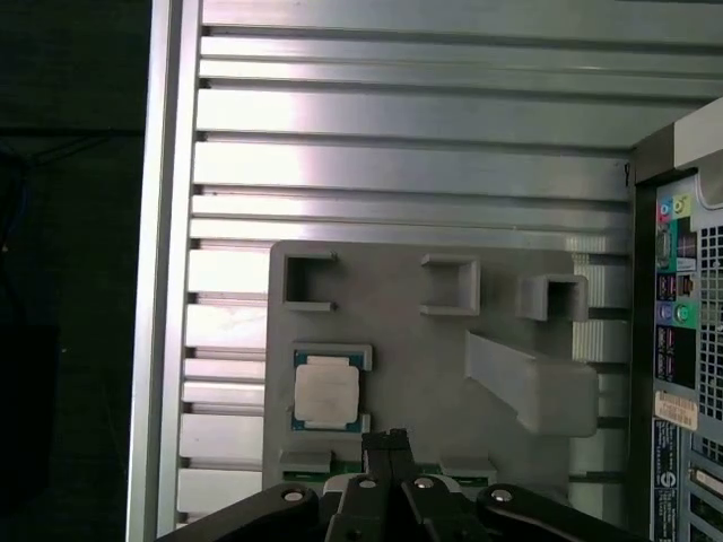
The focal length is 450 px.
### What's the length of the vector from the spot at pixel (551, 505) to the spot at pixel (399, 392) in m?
approx. 0.219 m

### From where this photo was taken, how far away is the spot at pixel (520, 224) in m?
approx. 0.329 m

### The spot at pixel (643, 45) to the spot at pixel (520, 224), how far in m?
approx. 0.164 m

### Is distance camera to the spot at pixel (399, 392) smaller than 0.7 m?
yes

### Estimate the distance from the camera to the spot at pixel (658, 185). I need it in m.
approx. 0.306 m

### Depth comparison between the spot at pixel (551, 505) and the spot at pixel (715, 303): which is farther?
the spot at pixel (715, 303)

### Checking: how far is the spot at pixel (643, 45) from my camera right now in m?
approx. 0.331 m

